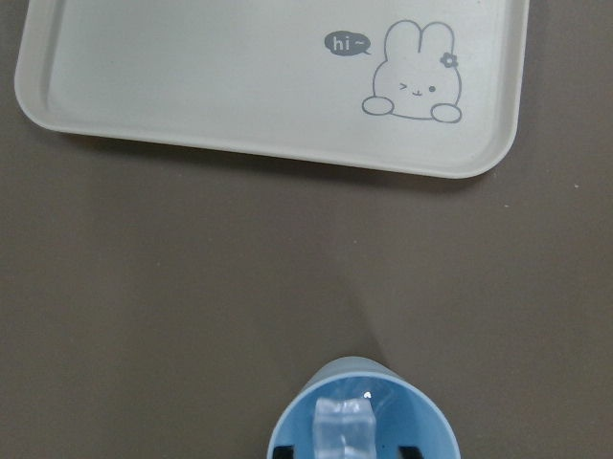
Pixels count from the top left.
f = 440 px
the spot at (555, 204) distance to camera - 26.0 cm
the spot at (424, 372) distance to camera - 25.7 cm
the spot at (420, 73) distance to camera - 27.1 cm
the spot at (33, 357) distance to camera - 27.2 cm
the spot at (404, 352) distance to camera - 25.8 cm
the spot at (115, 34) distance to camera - 28.6 cm
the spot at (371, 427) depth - 23.5 cm
